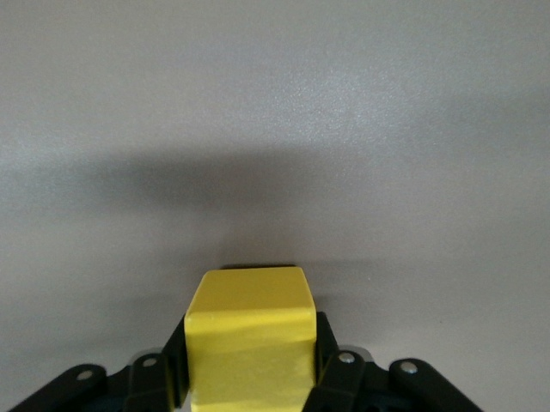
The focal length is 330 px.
Report the depth value at the small bright-yellow cube seen at (249, 339). Round it. Answer: approximately 13 centimeters
Which would the camera see as farther away: the point at (458, 44) or the point at (213, 313)? Answer: the point at (458, 44)
Depth comparison between the point at (99, 326) and the point at (170, 356): which is farther? Answer: the point at (99, 326)
Please determine how far apart the small bright-yellow cube seen at (249, 339) and the point at (29, 142) are. Round it. Answer: approximately 14 centimeters
Depth estimate for the point at (216, 360), please. Round it. Answer: approximately 13 centimeters
